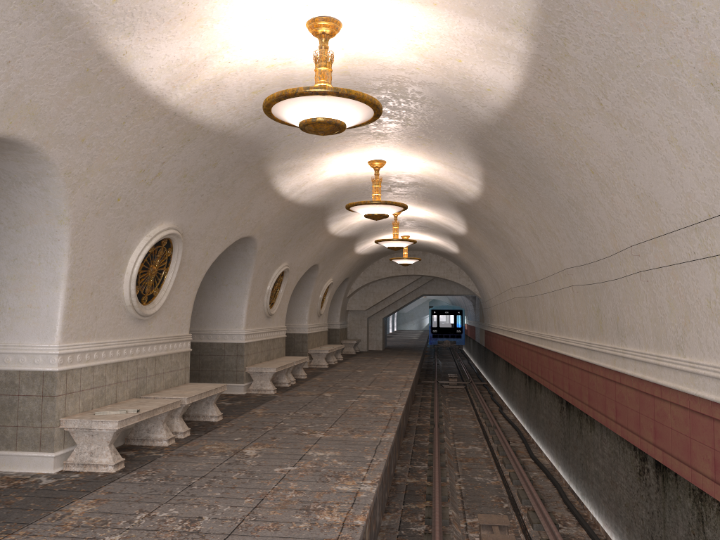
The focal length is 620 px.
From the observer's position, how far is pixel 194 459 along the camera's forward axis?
21.7ft

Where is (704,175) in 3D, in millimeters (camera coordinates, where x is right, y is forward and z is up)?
(2120, 3841, 583)

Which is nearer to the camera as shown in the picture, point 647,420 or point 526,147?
point 647,420

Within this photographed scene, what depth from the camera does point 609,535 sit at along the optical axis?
24.1ft

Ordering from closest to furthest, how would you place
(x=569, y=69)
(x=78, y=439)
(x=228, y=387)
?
1. (x=569, y=69)
2. (x=78, y=439)
3. (x=228, y=387)

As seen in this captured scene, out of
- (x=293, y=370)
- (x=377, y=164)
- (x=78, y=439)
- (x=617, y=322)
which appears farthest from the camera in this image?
(x=293, y=370)

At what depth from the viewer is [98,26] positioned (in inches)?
174

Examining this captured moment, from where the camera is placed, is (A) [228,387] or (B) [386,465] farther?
(A) [228,387]

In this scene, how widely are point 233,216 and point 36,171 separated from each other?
13.6 feet

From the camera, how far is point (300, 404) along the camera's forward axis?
34.8 ft

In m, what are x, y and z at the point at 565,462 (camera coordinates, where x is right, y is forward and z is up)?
(3.23, 9.80, -3.02)

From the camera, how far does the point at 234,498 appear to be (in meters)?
5.24

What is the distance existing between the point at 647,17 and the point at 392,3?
6.83ft

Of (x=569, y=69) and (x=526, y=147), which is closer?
(x=569, y=69)

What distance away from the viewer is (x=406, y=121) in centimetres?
781

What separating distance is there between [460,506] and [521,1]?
6927 mm

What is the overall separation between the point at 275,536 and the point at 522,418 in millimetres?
11294

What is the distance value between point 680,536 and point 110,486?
4.92 meters

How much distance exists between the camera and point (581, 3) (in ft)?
12.2

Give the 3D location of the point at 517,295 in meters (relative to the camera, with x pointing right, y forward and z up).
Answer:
(3.50, 13.89, -0.57)

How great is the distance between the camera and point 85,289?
21.2 ft

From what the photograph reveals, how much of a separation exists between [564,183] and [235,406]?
258 inches

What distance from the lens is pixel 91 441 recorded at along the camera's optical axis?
612 centimetres
